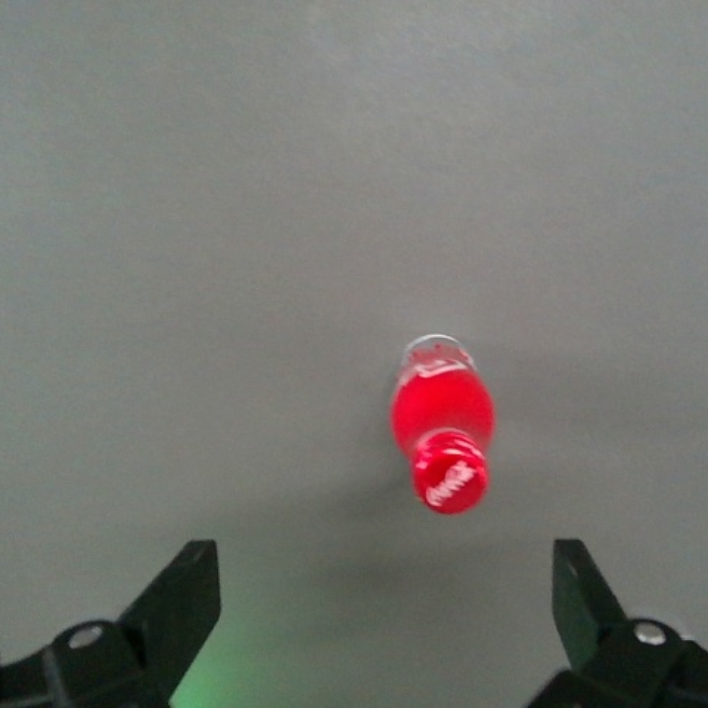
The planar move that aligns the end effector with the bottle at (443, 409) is 2.1 cm to the right and 1.9 cm up.
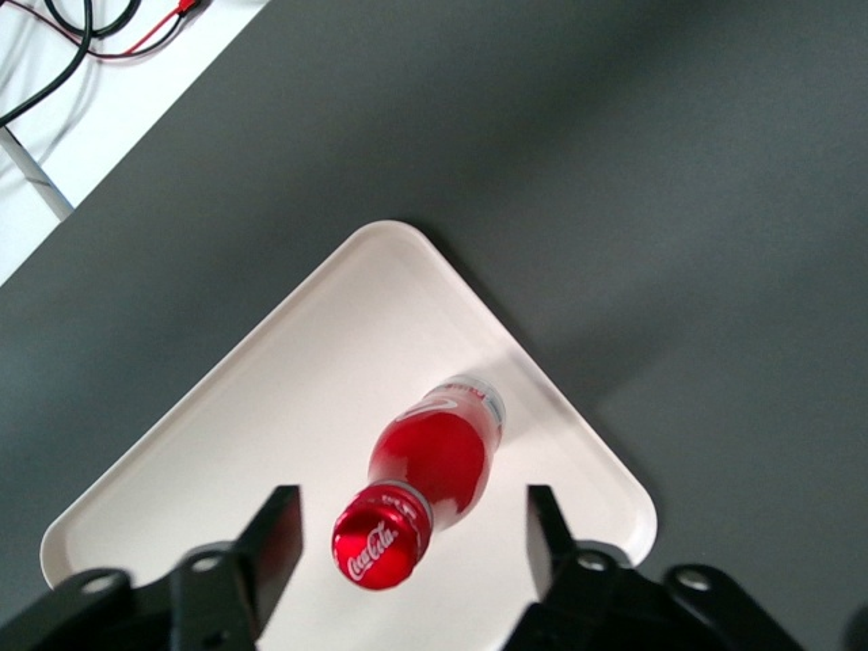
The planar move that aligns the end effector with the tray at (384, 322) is 2.7 cm to the left and 3.2 cm up.
